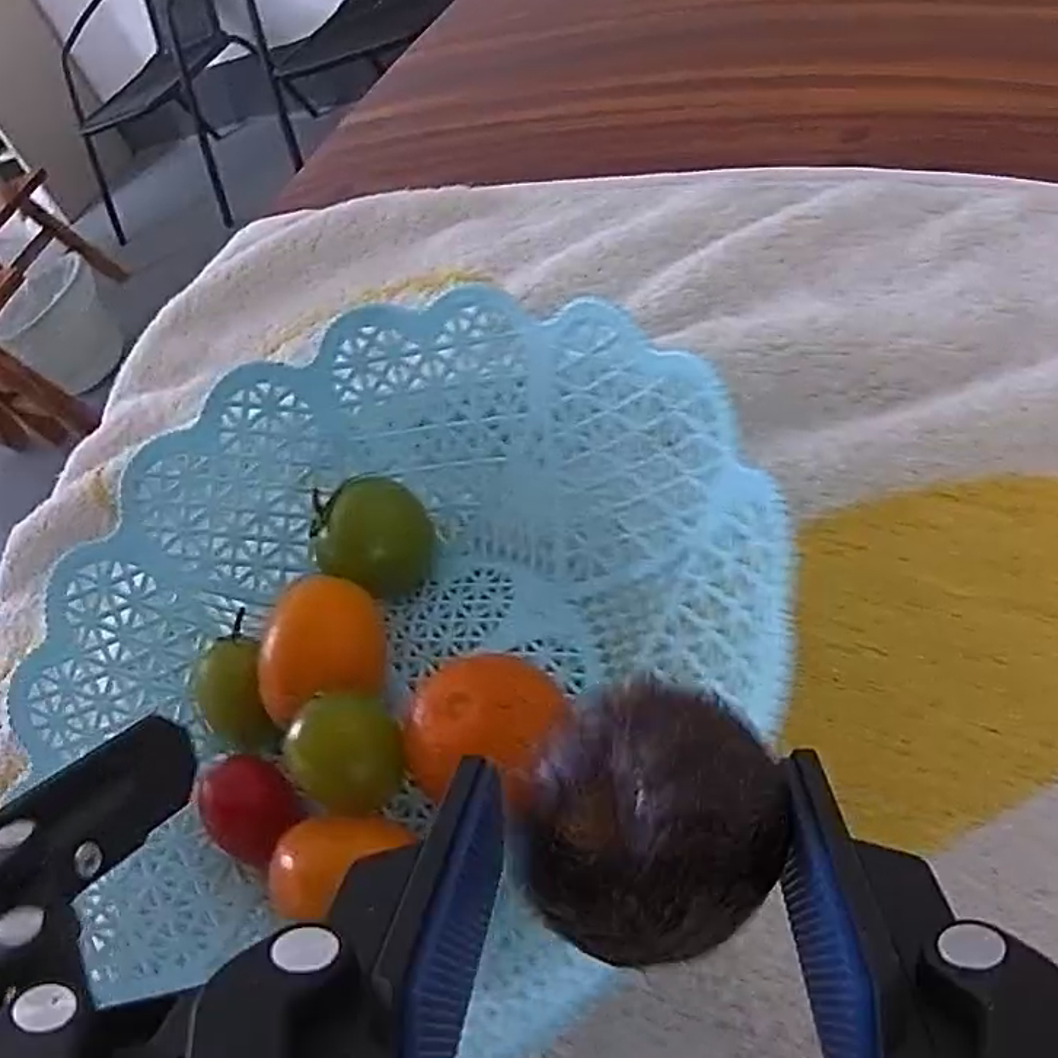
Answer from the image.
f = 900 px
the brown fuzzy fruit span across:
35 millimeters.
camera range to the brown fuzzy fruit:
102 millimeters.
depth to the basket:
253 millimeters.
